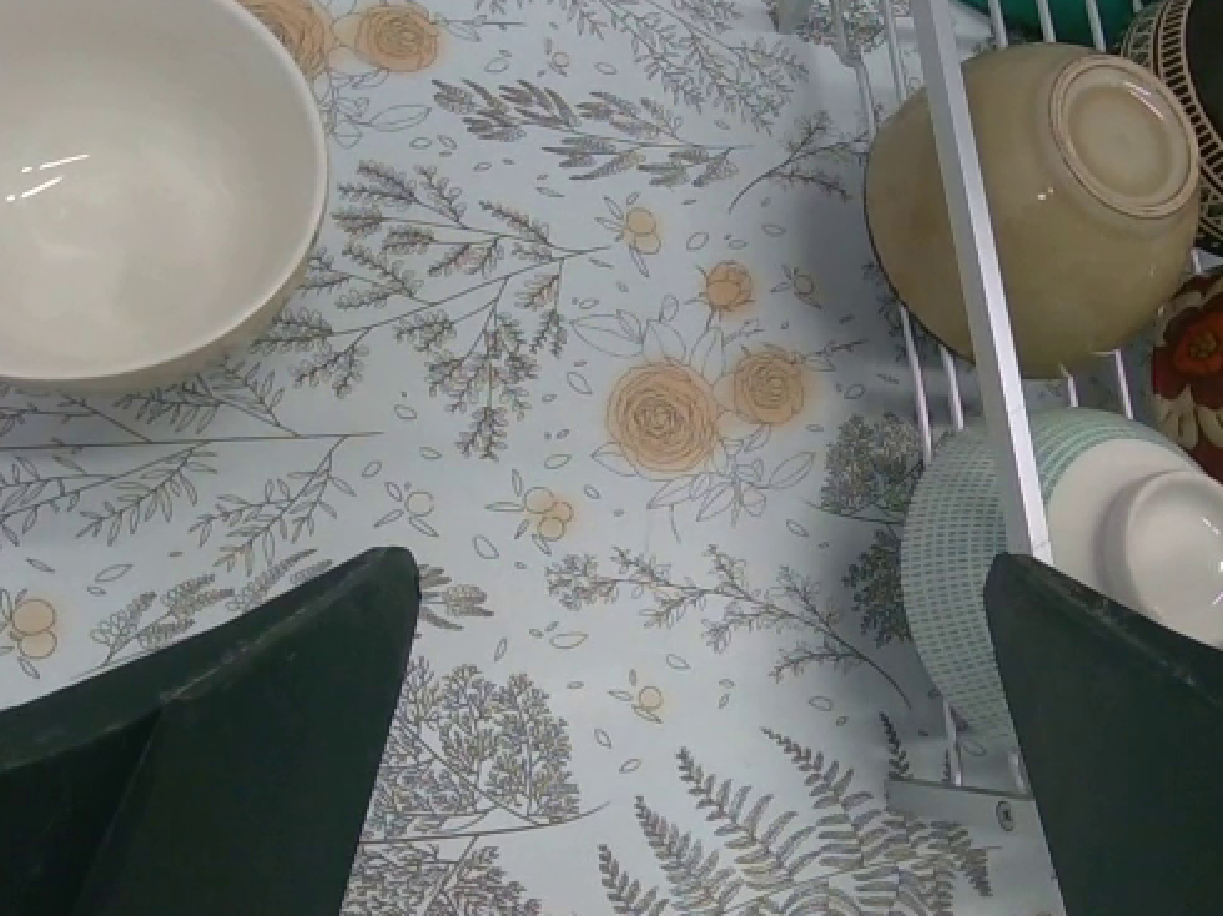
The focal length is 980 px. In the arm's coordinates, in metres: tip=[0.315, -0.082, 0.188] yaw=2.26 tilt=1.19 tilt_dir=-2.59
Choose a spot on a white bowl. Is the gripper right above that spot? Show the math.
White bowl: pixel (133, 185)
Spot straight below the gripper: (527, 661)
Offset right in the image ≈ -0.130 m
Offset up in the image ≈ 0.137 m
Image right, in the arm's axes = (cos(yaw), sin(yaw)) = (cos(2.26), sin(2.26)) = (-0.636, 0.772)
Image up, in the arm's axes = (-sin(yaw), cos(yaw)) = (-0.772, -0.636)
Move = offset right × image right + offset up × image up = -0.130 × (-0.636, 0.772) + 0.137 × (-0.772, -0.636) = (-0.023, -0.187) m
Goal = tip + move = (0.315, -0.082) + (-0.023, -0.187) = (0.292, -0.269) m
Distance to move = √((-0.023)² + (-0.187)²) = 0.188 m
Lined up (within 0.02 m)? 0.188 ≥ 0.02, so no
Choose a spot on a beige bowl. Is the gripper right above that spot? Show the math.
Beige bowl: pixel (1086, 141)
Spot straight below the gripper: (527, 661)
Offset right in the image ≈ 0.133 m
Offset up in the image ≈ 0.143 m
Image right, in the arm's axes = (cos(yaw), sin(yaw)) = (cos(2.26), sin(2.26)) = (-0.636, 0.772)
Image up, in the arm's axes = (-sin(yaw), cos(yaw)) = (-0.772, -0.636)
Move = offset right × image right + offset up × image up = 0.133 × (-0.636, 0.772) + 0.143 × (-0.772, -0.636) = (-0.195, 0.012) m
Goal = tip + move = (0.315, -0.082) + (-0.195, 0.012) = (0.120, -0.070) m
Distance to move = √((-0.195)² + 0.012²) = 0.195 m
Lined up (within 0.02 m)? 0.195 ≥ 0.02, so no
